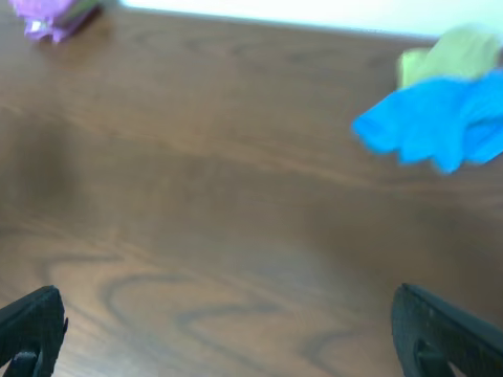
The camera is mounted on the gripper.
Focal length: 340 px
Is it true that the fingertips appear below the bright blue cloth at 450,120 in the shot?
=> Yes.
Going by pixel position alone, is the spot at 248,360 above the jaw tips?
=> No.
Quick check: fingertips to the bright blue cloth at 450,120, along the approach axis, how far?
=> 0.348 m.
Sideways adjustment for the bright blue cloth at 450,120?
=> Right: 0.282 m.
